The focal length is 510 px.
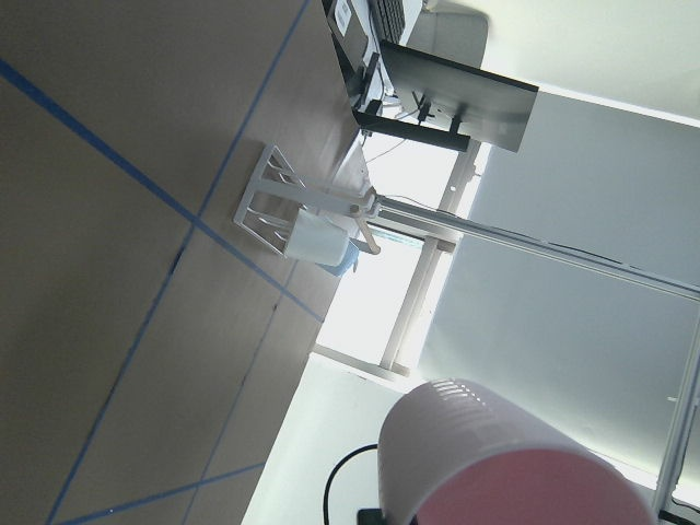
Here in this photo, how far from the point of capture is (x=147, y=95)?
1.643 feet

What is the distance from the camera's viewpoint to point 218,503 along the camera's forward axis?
1.07 metres

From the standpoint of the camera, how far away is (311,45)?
0.80 metres

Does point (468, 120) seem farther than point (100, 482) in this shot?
Yes

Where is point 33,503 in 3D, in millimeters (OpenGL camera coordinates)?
(-333, -250, -530)

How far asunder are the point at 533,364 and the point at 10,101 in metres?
2.47

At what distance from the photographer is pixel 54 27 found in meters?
0.39

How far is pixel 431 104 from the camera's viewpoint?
1205 millimetres

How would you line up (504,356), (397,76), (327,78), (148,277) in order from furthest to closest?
(504,356), (397,76), (327,78), (148,277)

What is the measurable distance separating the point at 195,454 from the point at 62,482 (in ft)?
1.08

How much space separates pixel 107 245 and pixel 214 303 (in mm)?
268

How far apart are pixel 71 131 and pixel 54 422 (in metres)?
0.30

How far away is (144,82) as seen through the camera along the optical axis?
0.49 m

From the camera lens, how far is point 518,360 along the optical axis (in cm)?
249.3

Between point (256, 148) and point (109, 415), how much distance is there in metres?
0.40

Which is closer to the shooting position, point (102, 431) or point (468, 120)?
point (102, 431)

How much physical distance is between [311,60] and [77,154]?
1.545 feet

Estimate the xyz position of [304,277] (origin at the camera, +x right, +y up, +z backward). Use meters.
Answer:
(-0.102, -0.026, -1.127)

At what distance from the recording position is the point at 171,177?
578mm

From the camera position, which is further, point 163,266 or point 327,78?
point 327,78

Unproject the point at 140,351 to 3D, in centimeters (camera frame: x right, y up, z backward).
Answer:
(-25.8, -10.6, -62.6)

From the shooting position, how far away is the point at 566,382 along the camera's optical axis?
7.973 feet

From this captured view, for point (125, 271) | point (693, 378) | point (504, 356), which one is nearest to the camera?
point (125, 271)
